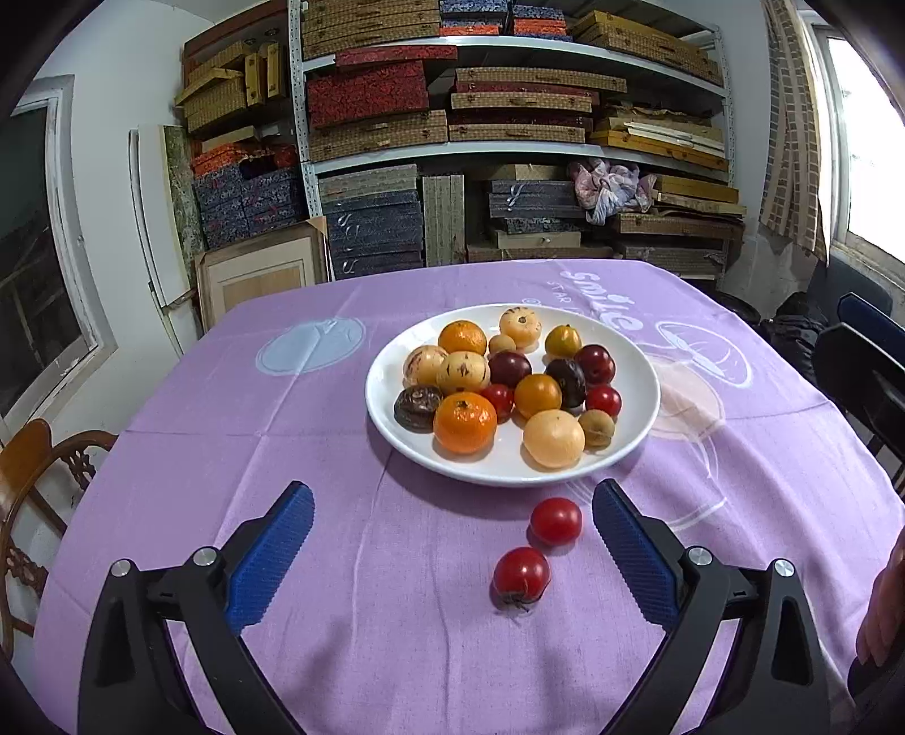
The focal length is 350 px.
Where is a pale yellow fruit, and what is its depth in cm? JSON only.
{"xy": [554, 437], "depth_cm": 22.4}
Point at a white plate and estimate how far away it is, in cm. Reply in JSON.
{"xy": [501, 465], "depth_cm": 24.4}
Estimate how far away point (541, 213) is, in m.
1.227
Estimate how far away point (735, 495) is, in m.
0.196
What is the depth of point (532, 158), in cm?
120.4
